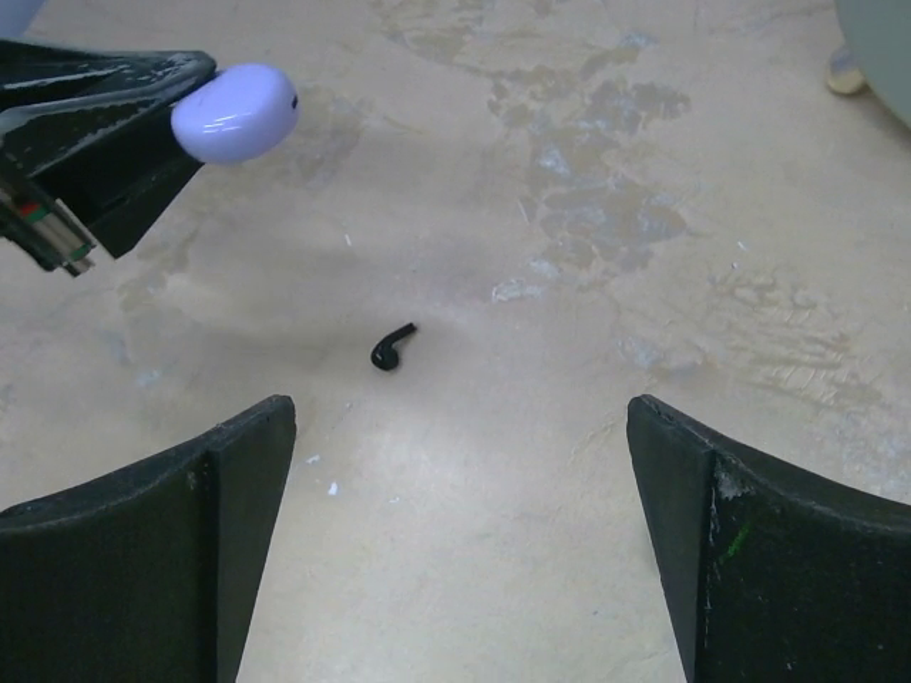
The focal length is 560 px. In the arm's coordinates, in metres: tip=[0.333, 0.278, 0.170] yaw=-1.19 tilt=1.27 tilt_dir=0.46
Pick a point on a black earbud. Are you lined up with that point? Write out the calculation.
Black earbud: at (385, 356)
Going straight down, the gripper lands at: (536, 481)
Error right in the image ≈ -0.081 m
Error up in the image ≈ 0.072 m
Image right, in the arm's axes = (cos(yaw), sin(yaw)) = (cos(-1.19), sin(-1.19)) = (0.372, -0.928)
Image up, in the arm's axes = (-sin(yaw), cos(yaw)) = (0.928, 0.372)
Move = error right × image right + error up × image up = -0.081 × (0.372, -0.928) + 0.072 × (0.928, 0.372) = (0.037, 0.102) m
New position = tip + move = (0.333, 0.278) + (0.037, 0.102) = (0.370, 0.380) m
Distance to move = √(0.037² + 0.102²) = 0.109 m
Lined up (within 0.02 m)? 0.109 ≥ 0.02, so no
